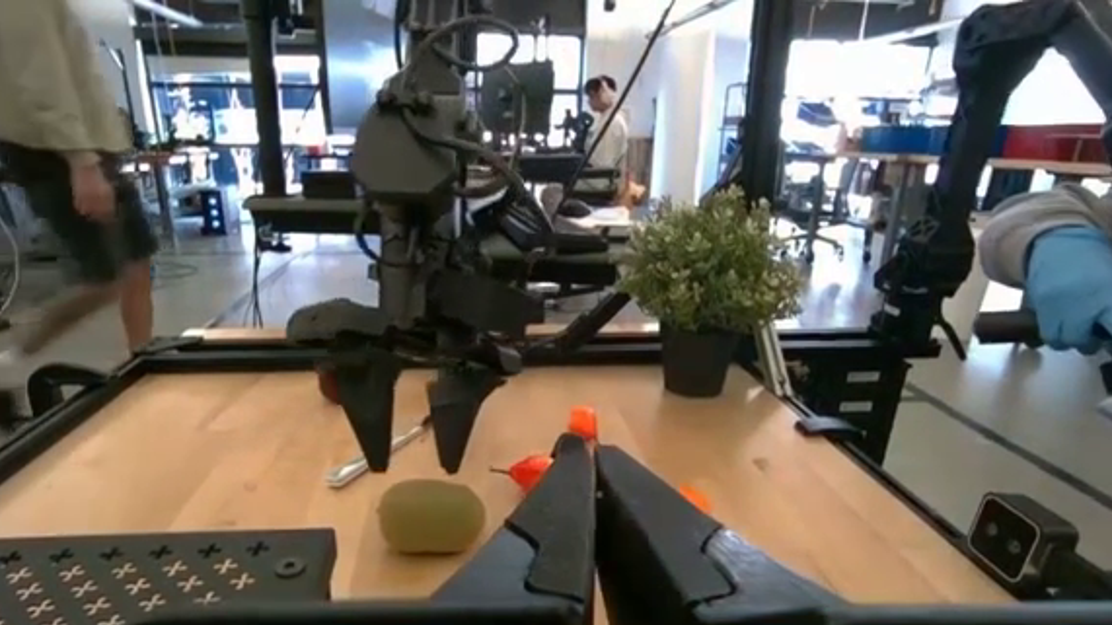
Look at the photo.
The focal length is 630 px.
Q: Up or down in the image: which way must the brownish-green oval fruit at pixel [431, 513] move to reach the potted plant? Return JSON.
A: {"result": "up"}
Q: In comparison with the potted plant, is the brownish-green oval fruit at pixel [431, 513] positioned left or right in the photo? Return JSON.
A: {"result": "left"}
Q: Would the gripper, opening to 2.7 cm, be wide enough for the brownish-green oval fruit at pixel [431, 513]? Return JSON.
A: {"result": false}
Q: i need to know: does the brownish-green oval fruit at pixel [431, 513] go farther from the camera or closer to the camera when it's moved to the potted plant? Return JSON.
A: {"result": "farther"}
